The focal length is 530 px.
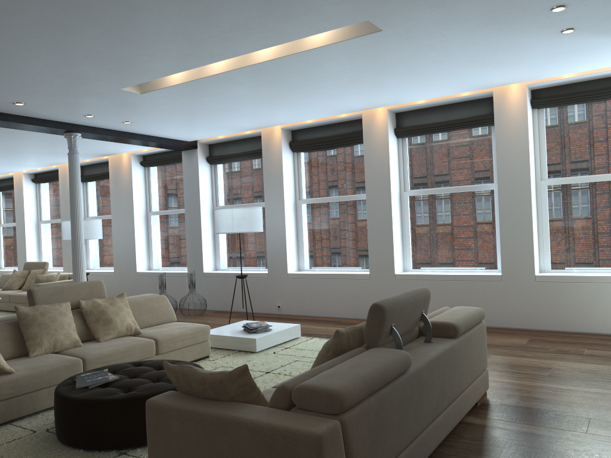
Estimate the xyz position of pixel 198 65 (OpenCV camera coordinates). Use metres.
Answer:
(-1.03, -1.57, 5.09)

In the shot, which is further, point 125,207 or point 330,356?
point 125,207

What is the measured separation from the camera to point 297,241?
8.73m

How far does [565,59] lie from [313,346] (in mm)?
4094

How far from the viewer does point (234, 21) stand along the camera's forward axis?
4.06m

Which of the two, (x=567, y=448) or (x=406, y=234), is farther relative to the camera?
(x=406, y=234)

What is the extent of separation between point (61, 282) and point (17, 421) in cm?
655

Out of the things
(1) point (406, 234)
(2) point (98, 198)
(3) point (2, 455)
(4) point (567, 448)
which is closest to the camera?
(4) point (567, 448)

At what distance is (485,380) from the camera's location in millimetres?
4070

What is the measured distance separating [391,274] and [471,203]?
147 cm

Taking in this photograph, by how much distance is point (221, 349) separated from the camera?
6.18 meters

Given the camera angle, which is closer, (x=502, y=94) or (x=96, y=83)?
(x=96, y=83)

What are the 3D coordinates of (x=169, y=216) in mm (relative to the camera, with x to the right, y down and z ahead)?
(-2672, -240, 10370)

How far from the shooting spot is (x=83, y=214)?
11.8m

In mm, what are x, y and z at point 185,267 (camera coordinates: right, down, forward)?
(-2295, 735, 10100)

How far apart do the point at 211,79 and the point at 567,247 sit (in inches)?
186

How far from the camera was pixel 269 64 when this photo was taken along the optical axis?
16.9ft

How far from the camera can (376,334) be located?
2995 millimetres

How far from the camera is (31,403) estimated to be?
4.09 m

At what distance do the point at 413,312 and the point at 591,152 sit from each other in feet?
14.5

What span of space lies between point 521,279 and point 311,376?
483cm

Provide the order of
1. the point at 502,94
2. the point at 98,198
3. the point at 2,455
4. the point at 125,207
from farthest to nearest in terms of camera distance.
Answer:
the point at 98,198, the point at 125,207, the point at 502,94, the point at 2,455

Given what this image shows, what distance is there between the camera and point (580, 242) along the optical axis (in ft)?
21.3
